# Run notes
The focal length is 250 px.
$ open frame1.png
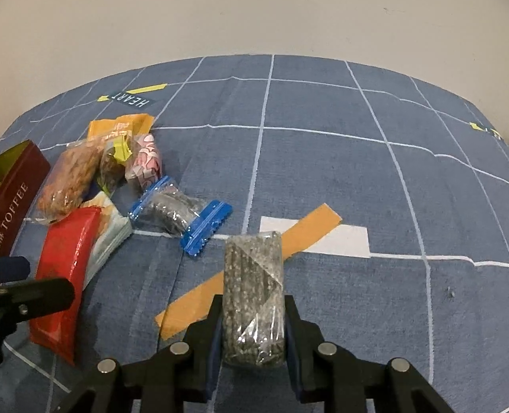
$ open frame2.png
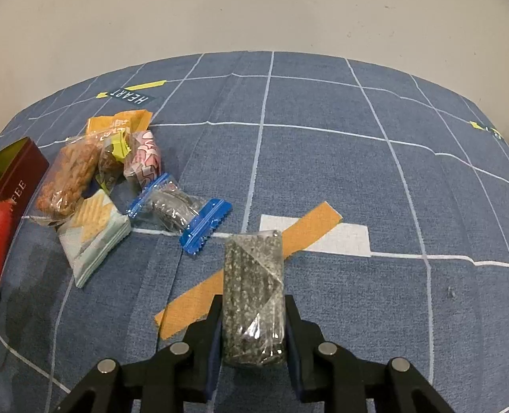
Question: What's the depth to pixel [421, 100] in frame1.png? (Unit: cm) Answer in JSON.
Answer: {"value_cm": 28.5}

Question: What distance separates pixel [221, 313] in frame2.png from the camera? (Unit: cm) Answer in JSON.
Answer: {"value_cm": 9.4}

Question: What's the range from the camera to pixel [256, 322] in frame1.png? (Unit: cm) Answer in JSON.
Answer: {"value_cm": 9.0}

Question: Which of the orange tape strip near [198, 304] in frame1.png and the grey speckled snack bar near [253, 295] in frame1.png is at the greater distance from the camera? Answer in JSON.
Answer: {"value": "orange tape strip"}

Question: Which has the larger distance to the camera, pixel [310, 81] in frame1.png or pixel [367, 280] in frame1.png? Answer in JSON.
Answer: {"value": "pixel [310, 81] in frame1.png"}

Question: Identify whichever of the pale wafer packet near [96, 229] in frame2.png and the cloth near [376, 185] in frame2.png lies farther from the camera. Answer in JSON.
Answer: {"value": "cloth"}

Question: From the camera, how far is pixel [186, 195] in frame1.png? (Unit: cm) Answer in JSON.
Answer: {"value_cm": 17.9}

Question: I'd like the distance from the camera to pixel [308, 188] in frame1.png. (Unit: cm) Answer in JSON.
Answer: {"value_cm": 17.8}

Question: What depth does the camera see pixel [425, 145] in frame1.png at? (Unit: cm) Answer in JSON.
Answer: {"value_cm": 21.5}

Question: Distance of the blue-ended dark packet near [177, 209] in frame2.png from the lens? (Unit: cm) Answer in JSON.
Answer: {"value_cm": 14.8}

